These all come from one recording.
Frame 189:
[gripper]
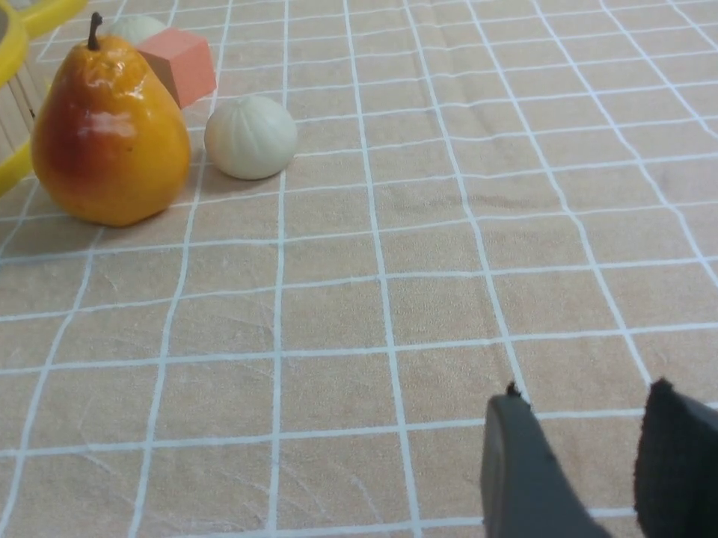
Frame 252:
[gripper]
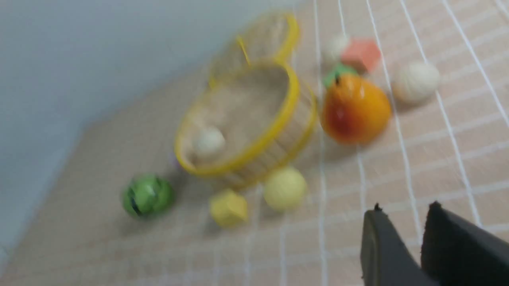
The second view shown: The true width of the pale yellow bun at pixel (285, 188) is 0.053 m.
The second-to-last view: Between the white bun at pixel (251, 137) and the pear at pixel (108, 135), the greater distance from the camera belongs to the white bun.
